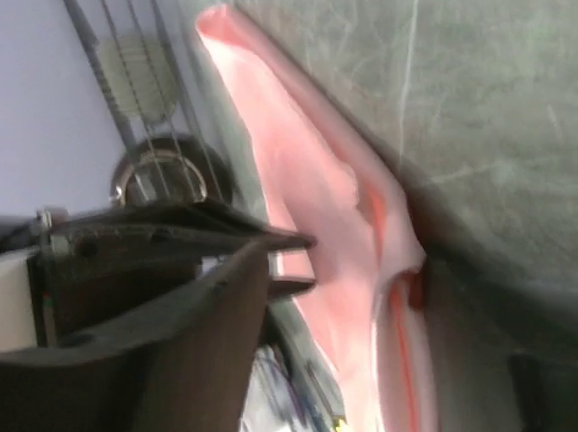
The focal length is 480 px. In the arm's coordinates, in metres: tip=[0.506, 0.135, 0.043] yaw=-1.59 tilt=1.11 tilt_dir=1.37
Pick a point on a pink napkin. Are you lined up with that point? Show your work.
Pink napkin: at (328, 187)
Spot straight below the gripper: (386, 237)
Offset right in the picture ≈ -0.053 m
Offset up in the picture ≈ -0.019 m, after correcting for the viewing angle (in raw pixels, the point is above the landing spot)
Picture right, in the arm's axes = (cos(yaw), sin(yaw)) = (cos(-1.59), sin(-1.59)) = (-0.019, -1.000)
Picture up, in the arm's axes = (-sin(yaw), cos(yaw)) = (1.000, -0.019)
Move = offset right · picture right + offset up · picture up = -0.053 · (-0.019, -1.000) + (-0.019) · (1.000, -0.019) = (-0.018, 0.053) m
Target = tip + move = (0.506, 0.135) + (-0.018, 0.053) = (0.488, 0.188) m
Length of the move = √((-0.018)² + 0.053²) = 0.056 m
Lined up (within 0.02 m)? 0.056 ≥ 0.02, so no
